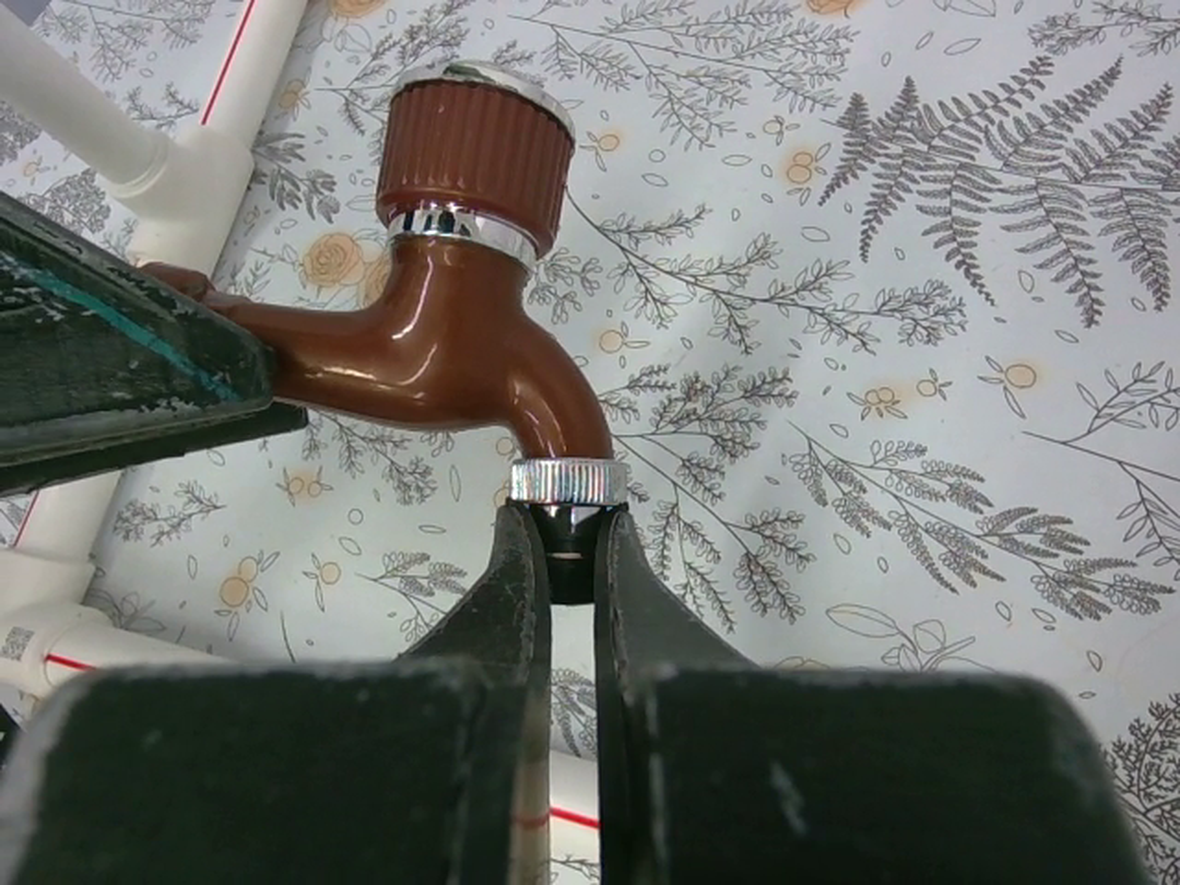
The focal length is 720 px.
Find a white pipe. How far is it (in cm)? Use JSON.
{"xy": [47, 91], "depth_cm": 24.9}
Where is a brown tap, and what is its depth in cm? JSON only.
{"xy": [445, 354], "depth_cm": 13.1}
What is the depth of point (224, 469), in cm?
29.5
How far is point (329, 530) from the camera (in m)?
0.273
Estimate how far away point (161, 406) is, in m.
0.118
